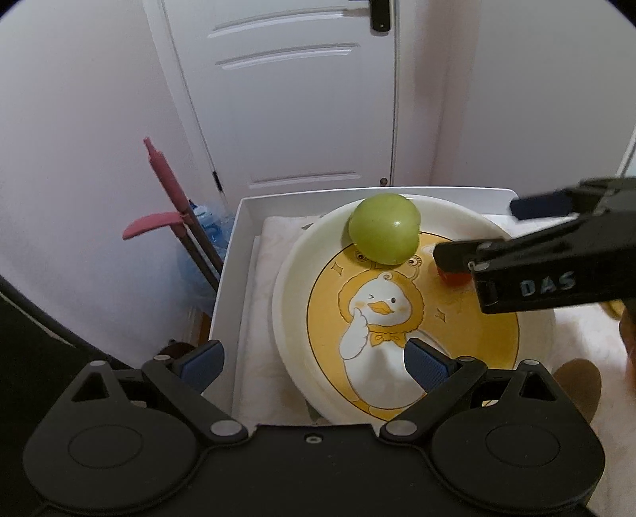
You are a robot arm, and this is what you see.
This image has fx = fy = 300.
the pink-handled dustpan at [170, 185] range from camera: 34.1cm
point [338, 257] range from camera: 24.3cm
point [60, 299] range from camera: 45.1cm
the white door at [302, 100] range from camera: 96.2cm
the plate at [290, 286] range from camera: 20.4cm
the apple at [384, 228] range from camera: 20.2cm
